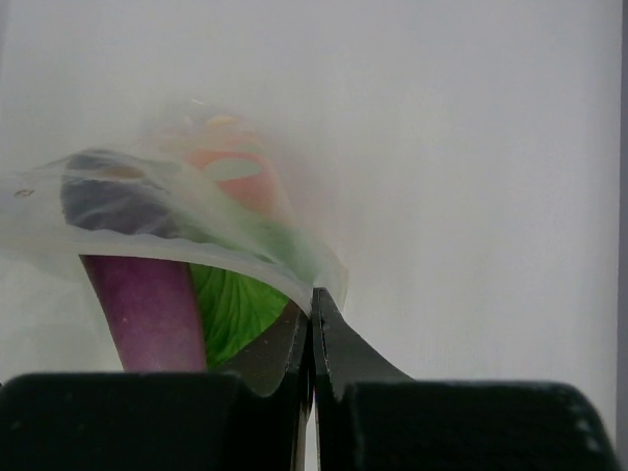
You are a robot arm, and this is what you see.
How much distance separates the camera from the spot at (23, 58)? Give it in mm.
339

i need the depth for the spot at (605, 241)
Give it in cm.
49.4

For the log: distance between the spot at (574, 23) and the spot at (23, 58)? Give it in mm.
612

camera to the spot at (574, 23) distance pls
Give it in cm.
51.2

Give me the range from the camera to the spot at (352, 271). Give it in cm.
39.9

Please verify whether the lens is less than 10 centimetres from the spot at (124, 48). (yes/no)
no

